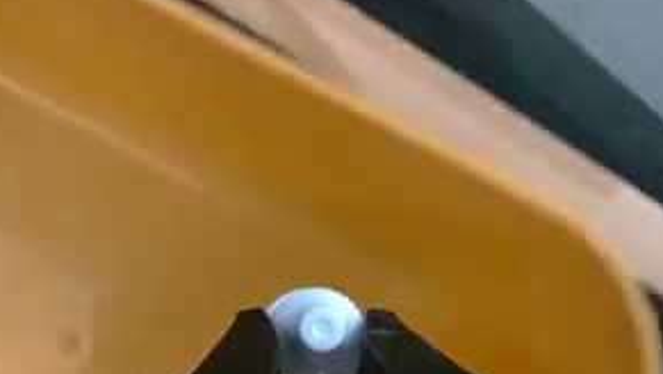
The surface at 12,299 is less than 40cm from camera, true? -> yes
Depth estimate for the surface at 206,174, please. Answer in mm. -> approximately 187mm
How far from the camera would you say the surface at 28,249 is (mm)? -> approximately 186mm
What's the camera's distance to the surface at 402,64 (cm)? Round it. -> approximately 21cm
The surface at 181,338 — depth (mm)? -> approximately 187mm
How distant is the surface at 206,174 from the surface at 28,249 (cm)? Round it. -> approximately 5cm
